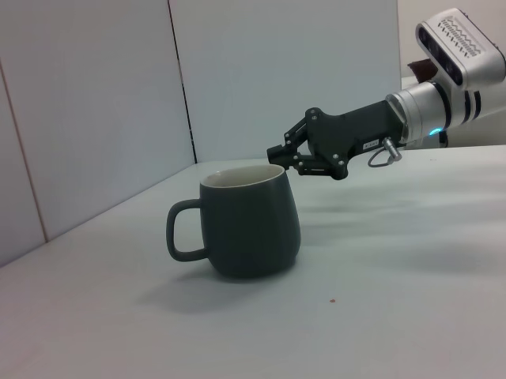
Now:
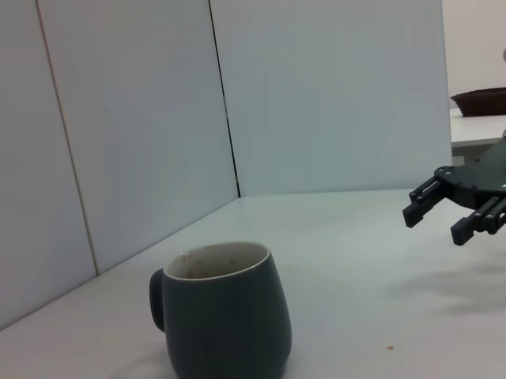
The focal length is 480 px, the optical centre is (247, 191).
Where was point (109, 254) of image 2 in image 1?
[60, 220]
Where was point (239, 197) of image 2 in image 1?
[195, 163]
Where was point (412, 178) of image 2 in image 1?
hidden
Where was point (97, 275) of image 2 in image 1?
[47, 241]
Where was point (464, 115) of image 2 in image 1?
[420, 82]
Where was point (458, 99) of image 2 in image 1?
[414, 66]
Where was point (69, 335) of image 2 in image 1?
[17, 300]
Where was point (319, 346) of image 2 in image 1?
[266, 300]
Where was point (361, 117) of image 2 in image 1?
[316, 81]
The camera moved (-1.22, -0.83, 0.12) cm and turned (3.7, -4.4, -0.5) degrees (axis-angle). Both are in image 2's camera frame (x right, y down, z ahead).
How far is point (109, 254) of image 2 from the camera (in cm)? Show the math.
Same point in image 1: (60, 220)
Lens distortion: small
Corrected for the turn = (60, 220) rotated by (-3.7, 4.4, 0.5) degrees = (100, 249)
Shift in x = 100 - 109 = -9 px, too small to triangulate
Estimated depth ≈ 64.9 cm
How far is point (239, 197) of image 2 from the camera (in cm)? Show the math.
Same point in image 1: (195, 163)
Lens distortion: small
Corrected for the turn = (195, 163) rotated by (-3.7, 4.4, 0.5) degrees = (232, 194)
Shift in x = 232 - 239 = -7 px, too small to triangulate
Estimated depth ≈ 98.5 cm
